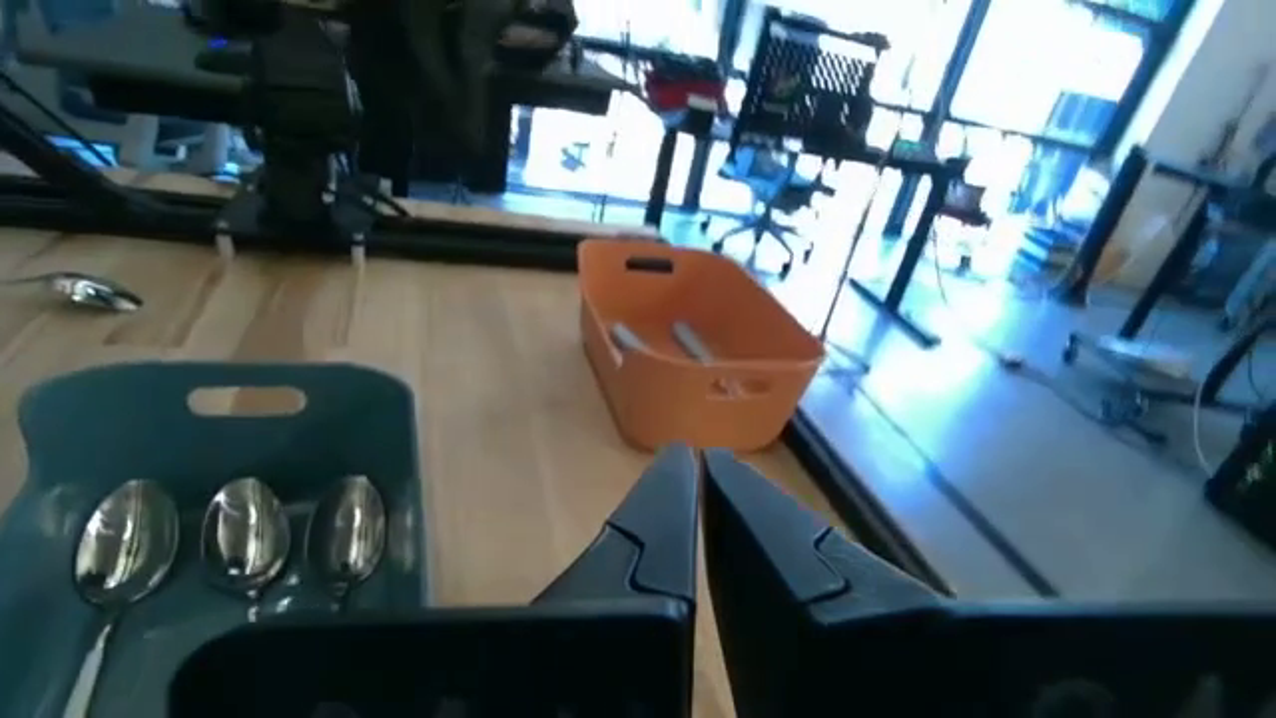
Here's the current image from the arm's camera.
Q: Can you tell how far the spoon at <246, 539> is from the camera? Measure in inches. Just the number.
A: 11.1
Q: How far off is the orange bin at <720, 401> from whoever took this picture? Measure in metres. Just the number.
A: 0.411
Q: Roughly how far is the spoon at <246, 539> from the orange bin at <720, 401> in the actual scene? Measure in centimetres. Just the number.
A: 26.3
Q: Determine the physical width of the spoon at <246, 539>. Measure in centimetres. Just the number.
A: 3.9
